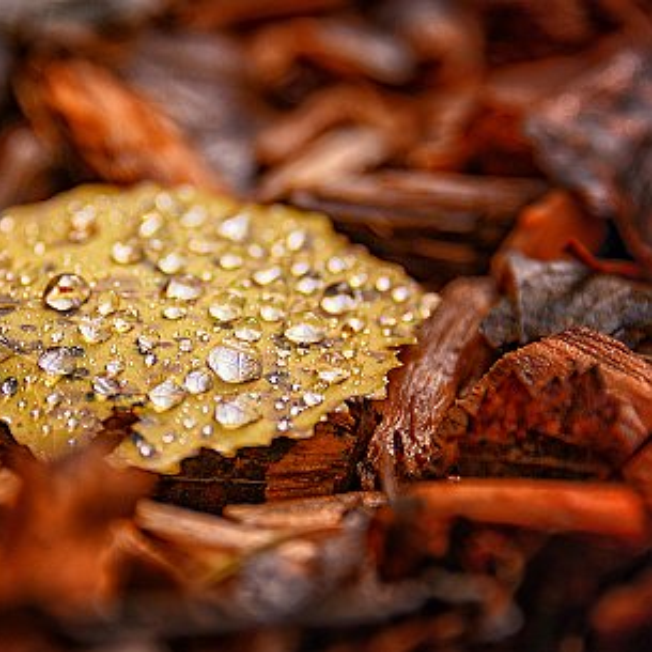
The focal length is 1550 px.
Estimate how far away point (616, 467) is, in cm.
13.0
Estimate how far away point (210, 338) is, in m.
0.14
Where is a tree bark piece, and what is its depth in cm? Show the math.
Pixel: (432, 379)
Edges: (368, 482), (482, 278)
Apparent span = sqrt((482 - 368)^2 + (482 - 278)^2) = 234 px
Physical span: about 2.2 cm
Distance = focal length * physical span / apparent span = 1550 * 2.2 / 234 = 14.6 cm
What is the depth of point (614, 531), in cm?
12.4
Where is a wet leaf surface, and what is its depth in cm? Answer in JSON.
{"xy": [163, 323], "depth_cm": 14.5}
